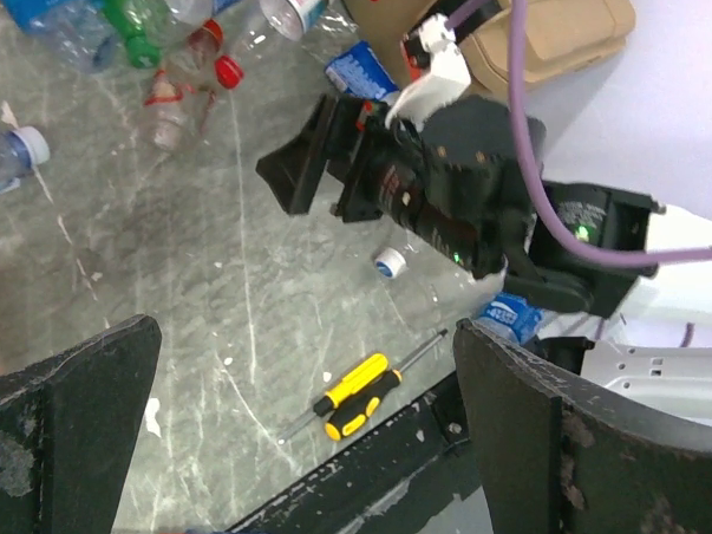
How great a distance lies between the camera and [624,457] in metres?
0.067

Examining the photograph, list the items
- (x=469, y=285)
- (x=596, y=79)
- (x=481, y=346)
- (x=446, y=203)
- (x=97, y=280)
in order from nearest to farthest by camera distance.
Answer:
(x=481, y=346) < (x=446, y=203) < (x=97, y=280) < (x=469, y=285) < (x=596, y=79)

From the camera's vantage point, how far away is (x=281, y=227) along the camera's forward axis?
545 mm

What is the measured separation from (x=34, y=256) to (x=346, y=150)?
11.06 inches

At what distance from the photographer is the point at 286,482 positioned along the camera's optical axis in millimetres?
484

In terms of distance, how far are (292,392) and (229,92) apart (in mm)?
329

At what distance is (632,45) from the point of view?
0.645 metres

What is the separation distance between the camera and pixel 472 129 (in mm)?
298

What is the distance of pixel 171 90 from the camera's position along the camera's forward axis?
460 millimetres

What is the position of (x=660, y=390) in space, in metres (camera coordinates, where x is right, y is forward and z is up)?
(0.257, 0.443, -0.104)

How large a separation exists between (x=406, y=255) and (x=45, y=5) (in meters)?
0.443

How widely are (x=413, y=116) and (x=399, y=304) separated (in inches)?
10.36

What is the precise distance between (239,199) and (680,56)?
53.9cm

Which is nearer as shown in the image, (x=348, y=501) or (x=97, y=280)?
(x=97, y=280)

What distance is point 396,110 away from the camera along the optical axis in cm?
38.0

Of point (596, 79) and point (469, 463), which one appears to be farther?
point (596, 79)

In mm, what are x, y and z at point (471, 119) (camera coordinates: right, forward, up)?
(67, 302, 86)

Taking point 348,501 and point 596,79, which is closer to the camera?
point 348,501

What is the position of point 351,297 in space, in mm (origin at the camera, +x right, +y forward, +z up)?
(-6, 569, -33)

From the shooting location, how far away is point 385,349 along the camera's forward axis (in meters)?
0.575

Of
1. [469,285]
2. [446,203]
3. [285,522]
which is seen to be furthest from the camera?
[469,285]

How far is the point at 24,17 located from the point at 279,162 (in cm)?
26.6

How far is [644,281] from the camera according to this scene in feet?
1.038
